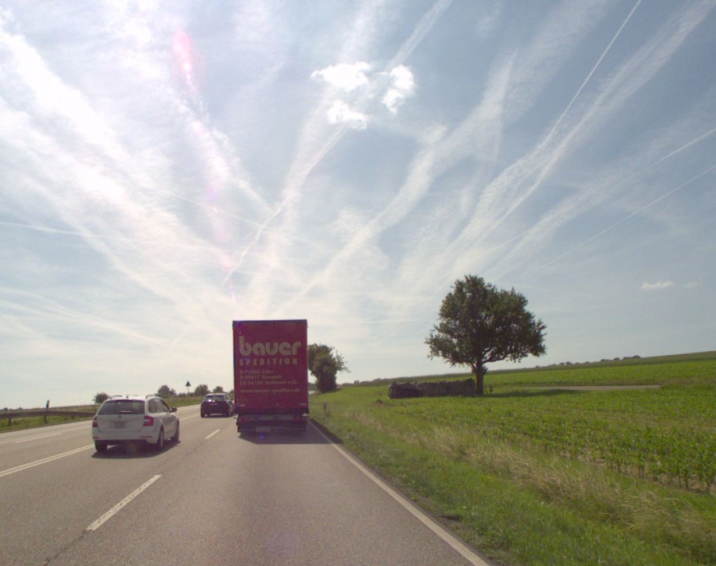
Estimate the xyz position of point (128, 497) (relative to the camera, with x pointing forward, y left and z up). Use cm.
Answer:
(722, 330, -300)

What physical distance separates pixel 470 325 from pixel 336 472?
4733cm

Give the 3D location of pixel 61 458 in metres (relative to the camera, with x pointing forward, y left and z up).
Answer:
(11.57, 6.93, -3.94)

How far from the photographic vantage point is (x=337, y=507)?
6871 millimetres

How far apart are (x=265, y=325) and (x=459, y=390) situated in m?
43.5

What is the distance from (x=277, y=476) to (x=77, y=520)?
4.19 m

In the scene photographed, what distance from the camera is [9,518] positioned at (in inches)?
231

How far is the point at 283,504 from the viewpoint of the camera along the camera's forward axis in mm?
6917

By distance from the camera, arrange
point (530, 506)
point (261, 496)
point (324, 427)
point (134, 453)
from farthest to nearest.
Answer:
1. point (324, 427)
2. point (134, 453)
3. point (261, 496)
4. point (530, 506)

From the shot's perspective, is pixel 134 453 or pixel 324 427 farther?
pixel 324 427

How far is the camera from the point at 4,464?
10718 millimetres

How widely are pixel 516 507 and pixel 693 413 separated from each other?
22120mm

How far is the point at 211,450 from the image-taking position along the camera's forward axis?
1353 cm

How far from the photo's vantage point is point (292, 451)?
1335 centimetres

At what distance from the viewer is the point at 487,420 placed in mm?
25881

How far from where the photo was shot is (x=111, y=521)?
5801 millimetres

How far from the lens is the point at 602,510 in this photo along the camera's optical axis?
7507mm

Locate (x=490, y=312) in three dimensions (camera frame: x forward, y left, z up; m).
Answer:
(53.74, -11.43, -2.91)

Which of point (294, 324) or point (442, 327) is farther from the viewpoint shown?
point (442, 327)

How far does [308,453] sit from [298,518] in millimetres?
6977

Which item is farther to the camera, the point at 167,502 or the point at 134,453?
the point at 134,453

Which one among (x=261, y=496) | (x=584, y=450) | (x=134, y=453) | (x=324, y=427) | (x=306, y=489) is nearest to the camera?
(x=261, y=496)

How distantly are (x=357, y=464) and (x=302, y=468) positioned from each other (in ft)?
4.10
